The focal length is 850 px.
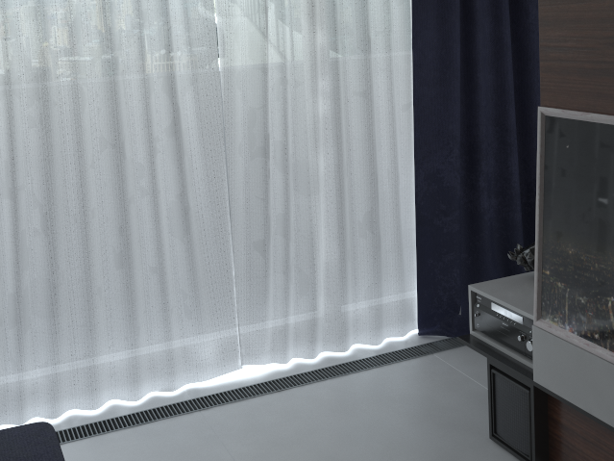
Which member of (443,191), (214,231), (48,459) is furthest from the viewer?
(443,191)

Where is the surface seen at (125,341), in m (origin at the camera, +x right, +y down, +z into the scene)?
(-0.73, 0.44, 3.50)

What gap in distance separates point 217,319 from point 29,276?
80cm

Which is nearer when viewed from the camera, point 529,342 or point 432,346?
point 529,342

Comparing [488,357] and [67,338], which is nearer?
[488,357]

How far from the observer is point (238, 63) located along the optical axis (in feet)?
11.4

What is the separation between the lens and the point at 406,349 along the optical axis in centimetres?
395

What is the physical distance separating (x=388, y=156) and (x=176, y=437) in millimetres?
1499

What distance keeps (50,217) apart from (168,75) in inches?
27.9

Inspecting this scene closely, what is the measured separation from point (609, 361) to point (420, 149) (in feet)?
5.22

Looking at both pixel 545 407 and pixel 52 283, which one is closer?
pixel 545 407

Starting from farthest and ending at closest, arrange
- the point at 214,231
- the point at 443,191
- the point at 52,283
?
the point at 443,191
the point at 214,231
the point at 52,283

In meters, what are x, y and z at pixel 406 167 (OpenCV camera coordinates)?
(0.46, -0.29, 3.92)

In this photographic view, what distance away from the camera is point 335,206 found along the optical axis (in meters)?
3.77

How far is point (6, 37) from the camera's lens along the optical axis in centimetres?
304

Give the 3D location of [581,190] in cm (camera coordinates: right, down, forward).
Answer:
(81, -12, 253)

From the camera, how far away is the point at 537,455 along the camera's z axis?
9.59 feet

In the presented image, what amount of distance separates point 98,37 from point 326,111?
1.04 meters

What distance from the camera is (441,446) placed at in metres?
3.13

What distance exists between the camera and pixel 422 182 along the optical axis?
3.92 metres

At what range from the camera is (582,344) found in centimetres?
260

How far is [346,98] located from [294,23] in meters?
0.42

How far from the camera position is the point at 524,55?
3.99 m
